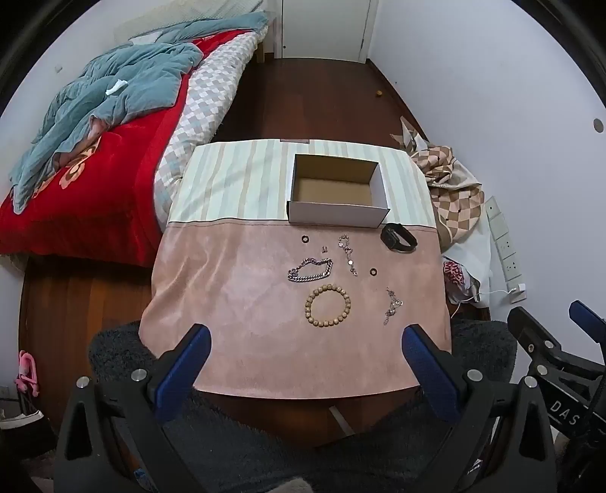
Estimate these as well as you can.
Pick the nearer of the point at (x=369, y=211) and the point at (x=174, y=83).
The point at (x=369, y=211) is nearer.
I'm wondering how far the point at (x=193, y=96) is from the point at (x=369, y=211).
About 68.3 centimetres, straight-line.
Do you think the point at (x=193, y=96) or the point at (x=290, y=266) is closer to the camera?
The point at (x=290, y=266) is nearer.
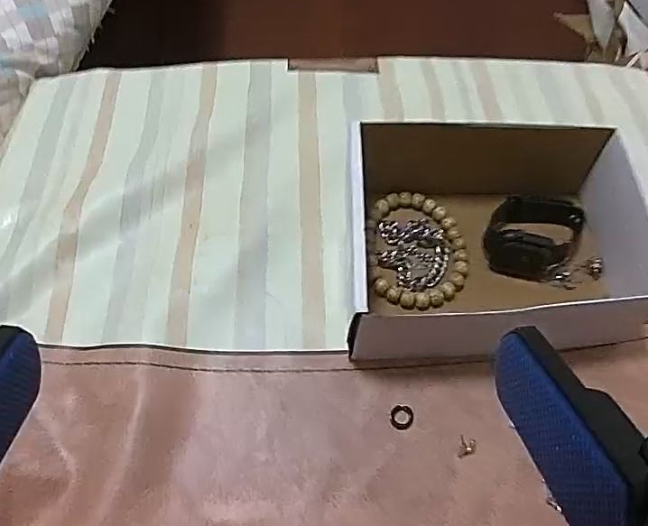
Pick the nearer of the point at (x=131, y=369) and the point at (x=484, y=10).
The point at (x=131, y=369) is nearer.
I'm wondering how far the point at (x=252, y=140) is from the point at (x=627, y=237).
About 26.1 centimetres, straight-line.
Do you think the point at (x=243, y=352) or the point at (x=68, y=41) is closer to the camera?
The point at (x=243, y=352) is nearer.
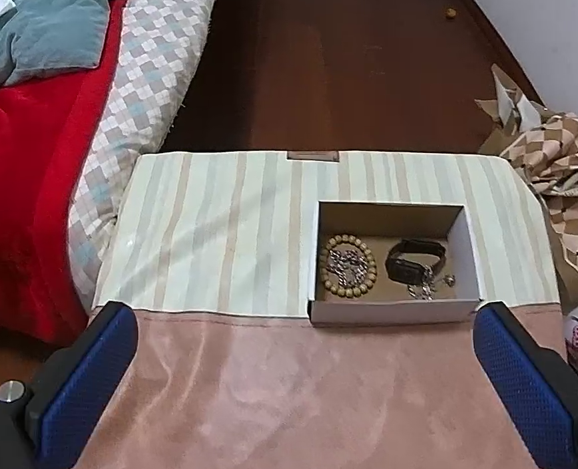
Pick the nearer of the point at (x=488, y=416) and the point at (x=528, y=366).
The point at (x=528, y=366) is nearer.
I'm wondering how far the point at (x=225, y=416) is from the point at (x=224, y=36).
About 145.5 centimetres, straight-line.
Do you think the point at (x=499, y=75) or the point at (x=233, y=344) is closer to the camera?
The point at (x=233, y=344) is nearer.
